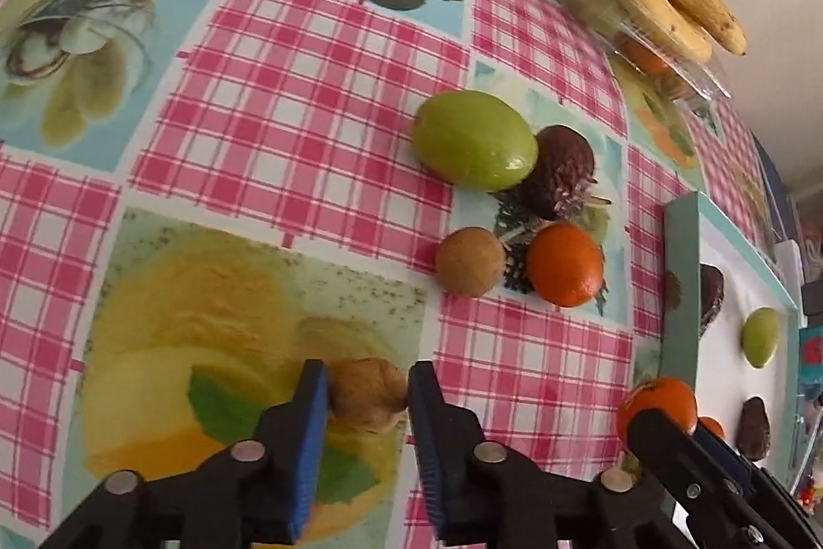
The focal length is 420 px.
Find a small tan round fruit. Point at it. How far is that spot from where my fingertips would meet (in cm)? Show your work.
Where the fingertips would meet: pixel (362, 370), depth ≈ 13.1 cm
Small tan round fruit: pixel (367, 392), depth ≈ 11.8 cm
Ahead = object depth - fingertip depth = 11.8 - 13.1 = -1.3 cm
Right of the fingertips ≈ 0.2 cm
Down from the fingertips ≈ 0.3 cm
Straight-line distance = √(ahead² + right² + down²) = √((-1.3)² + 0.2² + 0.3²) = 1.3 cm
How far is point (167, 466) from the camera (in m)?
0.111
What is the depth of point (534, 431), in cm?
15.7
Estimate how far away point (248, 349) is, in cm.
12.9
